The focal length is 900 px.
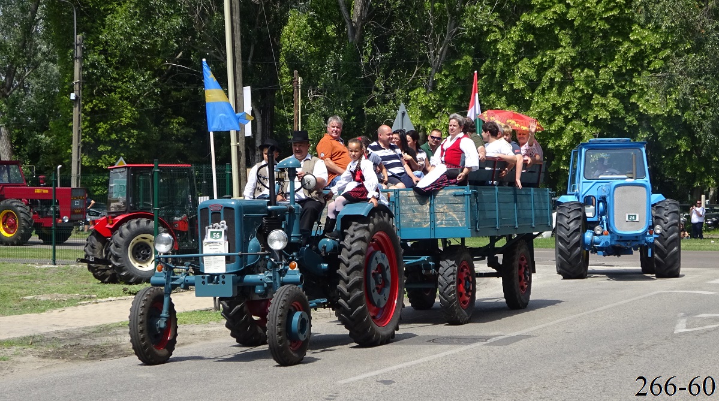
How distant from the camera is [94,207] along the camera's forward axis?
34.4m

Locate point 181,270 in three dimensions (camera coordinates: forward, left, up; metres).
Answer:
(9.98, 1.98, -0.77)

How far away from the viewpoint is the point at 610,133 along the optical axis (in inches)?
1486

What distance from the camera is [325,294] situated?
9.73 m

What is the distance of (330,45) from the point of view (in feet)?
144

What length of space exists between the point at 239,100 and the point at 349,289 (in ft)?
31.0

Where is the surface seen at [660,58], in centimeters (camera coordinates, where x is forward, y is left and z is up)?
(3581, -1202, 567)

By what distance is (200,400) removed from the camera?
6.89 meters

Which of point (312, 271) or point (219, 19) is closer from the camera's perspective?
point (312, 271)

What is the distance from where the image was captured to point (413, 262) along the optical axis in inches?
427

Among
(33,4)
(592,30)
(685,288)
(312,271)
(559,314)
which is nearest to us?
(312,271)

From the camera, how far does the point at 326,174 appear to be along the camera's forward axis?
33.3ft

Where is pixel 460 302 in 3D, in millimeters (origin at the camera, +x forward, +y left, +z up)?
(11195, -1257, -1280)

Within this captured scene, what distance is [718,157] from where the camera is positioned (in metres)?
38.6

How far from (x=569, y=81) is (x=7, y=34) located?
1268 inches

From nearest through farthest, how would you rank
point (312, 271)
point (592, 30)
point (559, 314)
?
point (312, 271)
point (559, 314)
point (592, 30)

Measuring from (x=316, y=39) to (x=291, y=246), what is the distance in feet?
119

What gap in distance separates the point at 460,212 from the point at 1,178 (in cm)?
2261

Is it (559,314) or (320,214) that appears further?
(559,314)

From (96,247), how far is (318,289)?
9557 millimetres

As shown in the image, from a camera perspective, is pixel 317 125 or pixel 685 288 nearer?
pixel 685 288

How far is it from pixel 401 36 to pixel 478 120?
77.7 ft

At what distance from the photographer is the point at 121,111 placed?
41.6m
